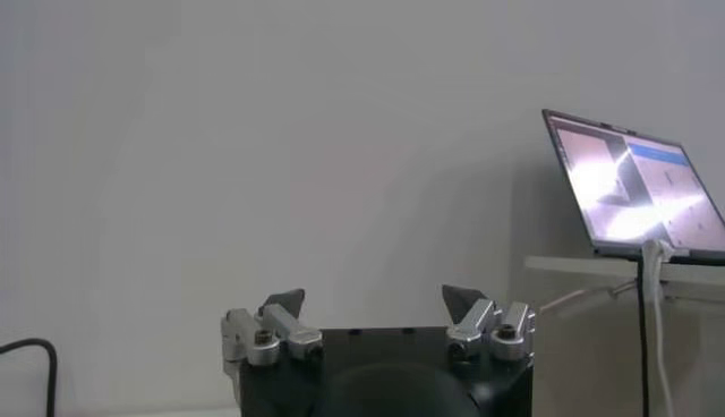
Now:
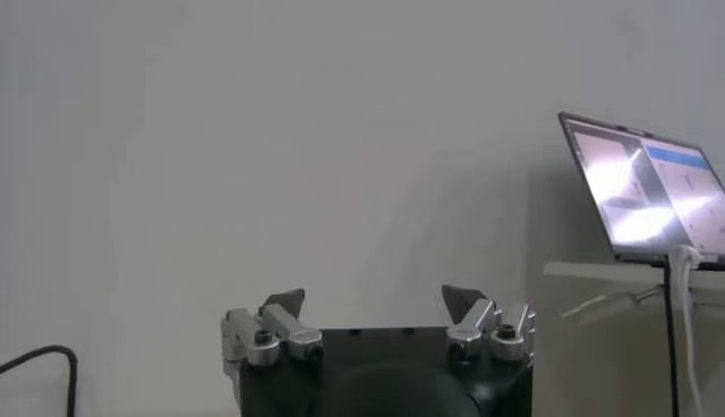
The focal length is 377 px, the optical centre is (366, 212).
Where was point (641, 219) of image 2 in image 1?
[622, 214]
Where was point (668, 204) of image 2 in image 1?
[649, 200]
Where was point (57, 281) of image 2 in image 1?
[36, 275]
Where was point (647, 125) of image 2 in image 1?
[630, 123]
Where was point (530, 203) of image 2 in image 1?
[515, 199]
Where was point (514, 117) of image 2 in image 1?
[500, 114]
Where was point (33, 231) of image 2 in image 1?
[11, 225]
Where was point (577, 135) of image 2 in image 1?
[560, 132]
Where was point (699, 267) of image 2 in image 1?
[671, 261]
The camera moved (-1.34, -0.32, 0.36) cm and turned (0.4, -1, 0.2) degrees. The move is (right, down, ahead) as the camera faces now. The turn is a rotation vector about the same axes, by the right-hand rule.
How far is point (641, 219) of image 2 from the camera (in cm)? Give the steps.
Same point in image 1: (622, 214)
Lens distortion: small
Corrected for the turn = (622, 214) rotated by (-0.4, 1, -0.2) degrees = (632, 216)
Disparity in x = 632 − 641 = -9 px, too small to triangulate
Depth by eye ≈ 57.5 cm
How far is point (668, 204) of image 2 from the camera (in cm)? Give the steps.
Same point in image 1: (649, 200)
Lens distortion: small
Corrected for the turn = (649, 200) rotated by (-0.4, 1, -0.2) degrees = (659, 201)
Disparity in x = 659 − 668 = -9 px, too small to triangulate
Depth by eye ≈ 62.1 cm
